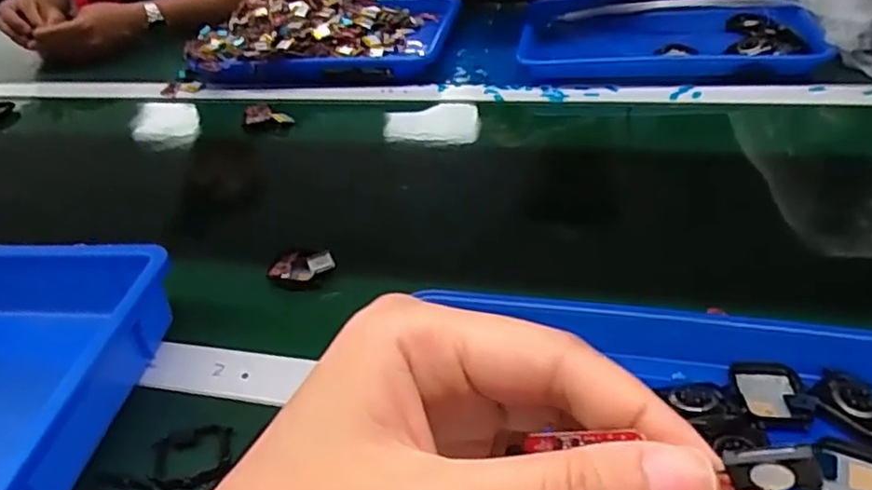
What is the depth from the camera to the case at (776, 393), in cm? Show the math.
Edge pixels: (730, 367), (812, 419)
Physical size parallel to the image plane ≈ 5.4 cm
Size in the image = √((812 − 730)² + (419 − 367)²) = 97 px
Focal length ≈ 680 px
Distance from the camera = focal length × physical size / size in the image = 680 × 5.4 / 97 = 37.9 cm
